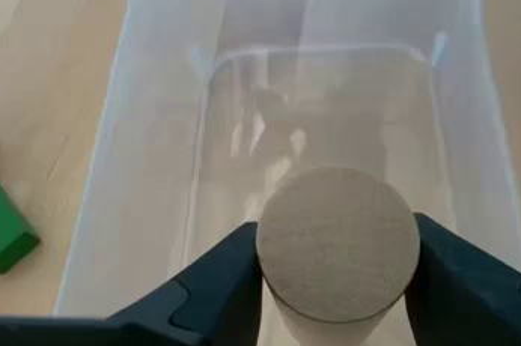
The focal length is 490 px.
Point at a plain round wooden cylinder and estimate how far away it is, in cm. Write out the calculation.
Position in the image: (338, 245)
Edges: (256, 245), (419, 245)
Span in pixels = 419 - 256 = 163 px
Actual span ≈ 2.8 cm
Depth = focal length × actual span / span in pixels = 490 × 2.8 / 163 = 8.4 cm
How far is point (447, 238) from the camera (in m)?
0.090
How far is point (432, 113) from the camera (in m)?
0.242
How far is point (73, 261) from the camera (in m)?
0.228
